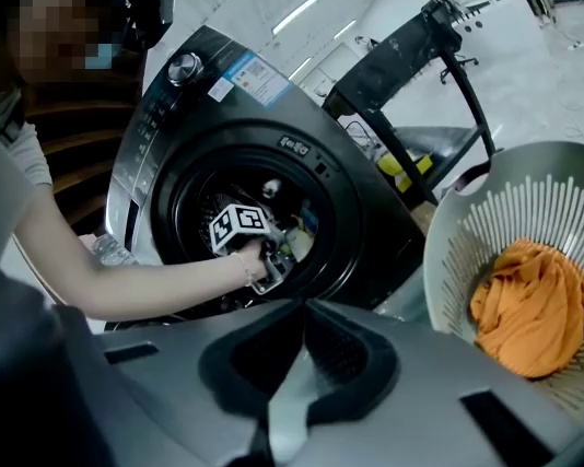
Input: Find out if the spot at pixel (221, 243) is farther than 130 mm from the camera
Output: Yes
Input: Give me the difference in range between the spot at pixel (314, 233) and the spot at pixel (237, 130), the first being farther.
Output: 215 mm
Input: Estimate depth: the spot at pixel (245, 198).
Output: 753 mm
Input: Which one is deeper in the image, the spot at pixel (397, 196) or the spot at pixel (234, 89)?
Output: The spot at pixel (397, 196)
